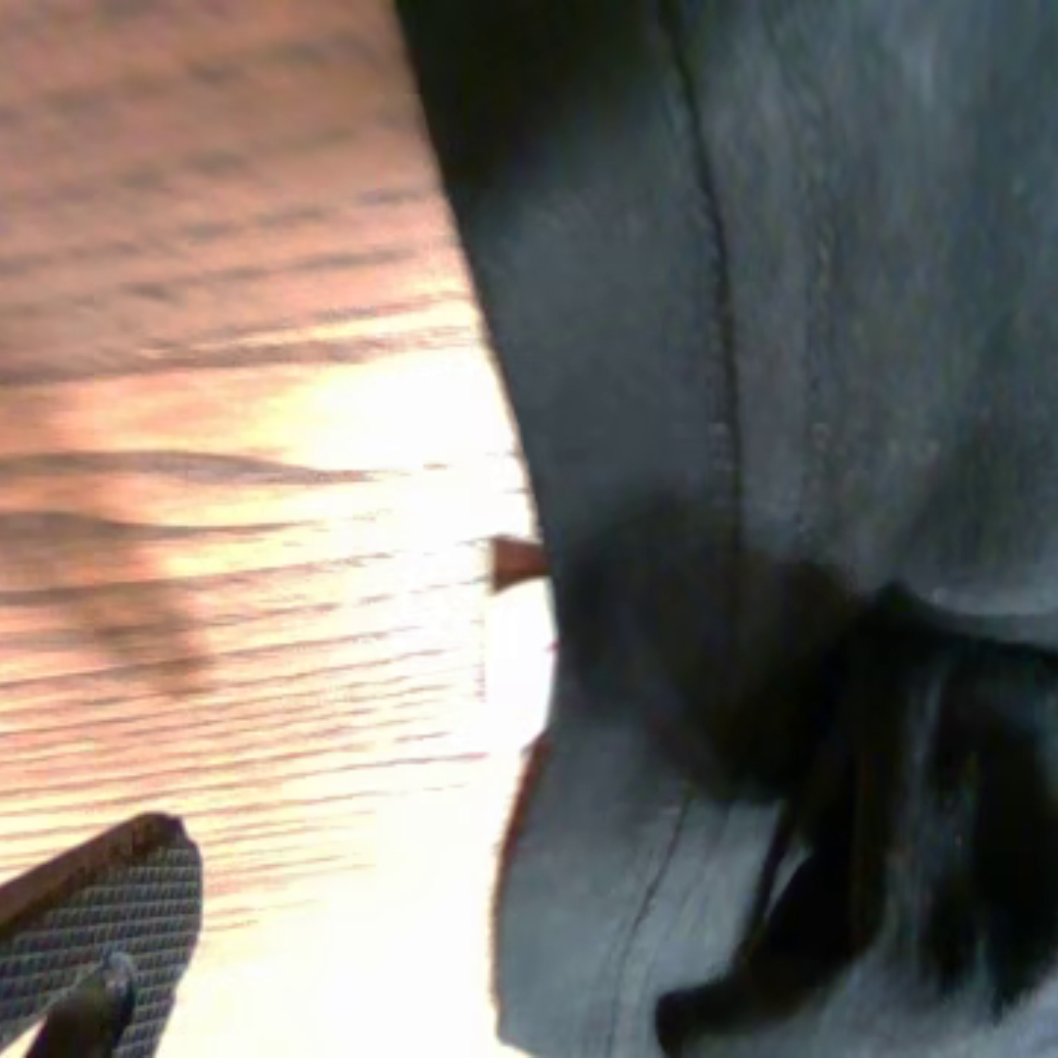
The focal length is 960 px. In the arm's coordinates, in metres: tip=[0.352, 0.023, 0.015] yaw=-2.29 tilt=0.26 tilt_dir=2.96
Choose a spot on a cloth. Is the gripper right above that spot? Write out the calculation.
Cloth: pixel (1041, 312)
Spot straight below the gripper: (629, 701)
Gap right in the image ~ 0.039 m
Gap up in the image ~ 0.047 m
Image right, in the arm's axes = (cos(yaw), sin(yaw)) = (cos(-2.29), sin(-2.29)) = (-0.659, -0.752)
Image up, in the arm's axes = (-sin(yaw), cos(yaw)) = (0.752, -0.659)
Move = gap right * image right + gap up * image up = 0.039 * (-0.659, -0.752) + 0.047 * (0.752, -0.659) = (0.010, -0.060) m
Target = tip + move = (0.352, 0.023) + (0.010, -0.060) = (0.362, -0.037) m
Distance to move = sqrt(0.010**2 + (-0.060)**2) = 0.061 m
Lined up (within 0.02 m)? 0.061 >= 0.02, so no
